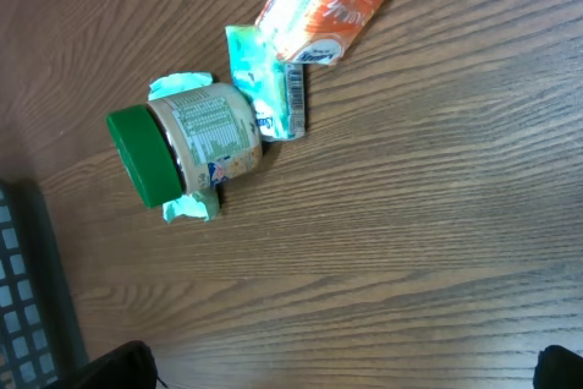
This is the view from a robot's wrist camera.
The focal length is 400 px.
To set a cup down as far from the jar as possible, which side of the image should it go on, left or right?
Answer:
Right
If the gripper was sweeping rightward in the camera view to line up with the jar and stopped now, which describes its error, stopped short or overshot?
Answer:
Overshot
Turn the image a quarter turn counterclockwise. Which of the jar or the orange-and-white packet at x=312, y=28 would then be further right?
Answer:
The jar
